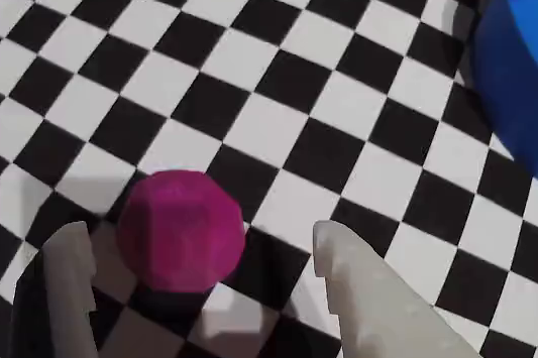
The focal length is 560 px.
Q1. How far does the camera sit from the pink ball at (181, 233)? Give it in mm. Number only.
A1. 131

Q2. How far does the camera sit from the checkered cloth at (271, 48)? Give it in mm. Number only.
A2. 191

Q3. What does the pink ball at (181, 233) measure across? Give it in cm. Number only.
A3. 3.3

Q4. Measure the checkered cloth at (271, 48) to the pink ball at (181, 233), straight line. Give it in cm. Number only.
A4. 8.4

